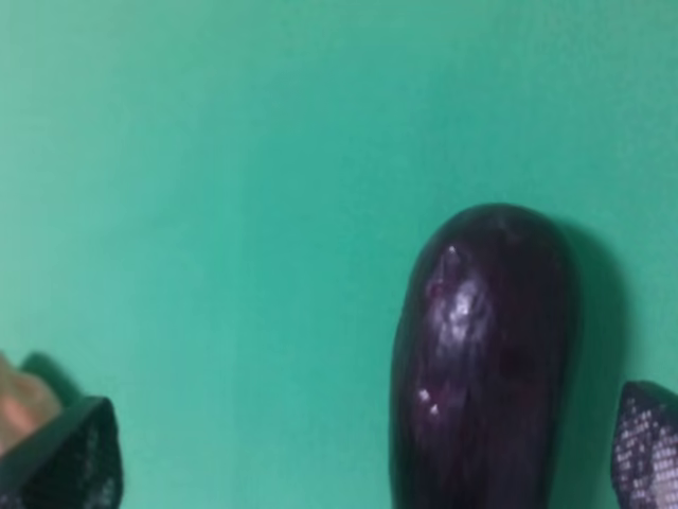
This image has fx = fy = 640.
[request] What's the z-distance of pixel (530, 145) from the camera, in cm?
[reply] 18.2
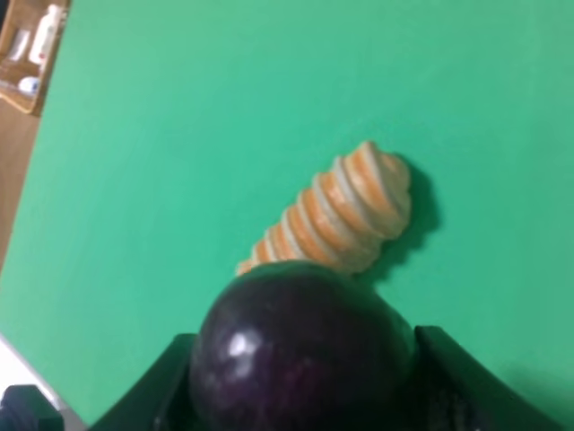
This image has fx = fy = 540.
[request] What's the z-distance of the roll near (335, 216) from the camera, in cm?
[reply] 30.4
